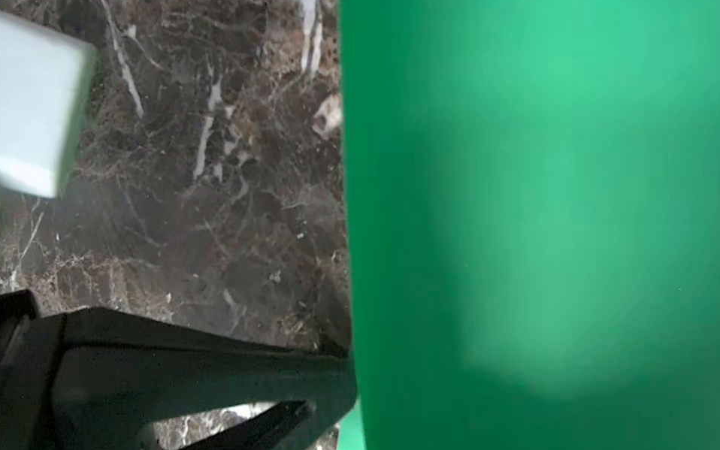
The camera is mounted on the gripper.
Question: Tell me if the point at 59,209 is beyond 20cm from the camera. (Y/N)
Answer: Y

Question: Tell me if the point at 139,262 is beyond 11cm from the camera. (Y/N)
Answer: Y

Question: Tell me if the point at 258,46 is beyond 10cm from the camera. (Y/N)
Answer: Y

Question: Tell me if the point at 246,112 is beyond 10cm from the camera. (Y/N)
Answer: Y

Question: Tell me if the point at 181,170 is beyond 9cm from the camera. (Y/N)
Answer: Y

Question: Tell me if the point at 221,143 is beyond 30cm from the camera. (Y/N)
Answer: N

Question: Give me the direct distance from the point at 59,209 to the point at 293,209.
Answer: About 19.0cm apart.

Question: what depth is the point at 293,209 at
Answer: Somewhere near 18.1cm.

